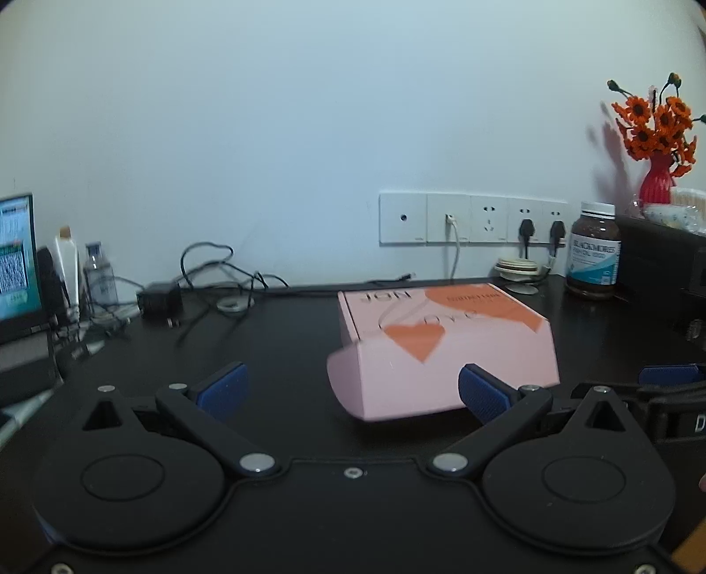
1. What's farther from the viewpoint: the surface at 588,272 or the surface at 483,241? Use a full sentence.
From the camera's viewpoint, the farther of the surface at 588,272 and the surface at 483,241 is the surface at 483,241.
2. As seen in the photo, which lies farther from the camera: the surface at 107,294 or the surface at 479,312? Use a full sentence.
In terms of distance to the camera, between the surface at 107,294 and the surface at 479,312 the larger belongs to the surface at 107,294.
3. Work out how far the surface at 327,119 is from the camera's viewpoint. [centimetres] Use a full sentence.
From the viewpoint of this photo, the surface at 327,119 is 52.2cm away.
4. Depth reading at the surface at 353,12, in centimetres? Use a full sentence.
The surface at 353,12 appears at a camera distance of 46.2cm.
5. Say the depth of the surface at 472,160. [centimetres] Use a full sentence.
In camera coordinates, the surface at 472,160 has a depth of 56.1cm.
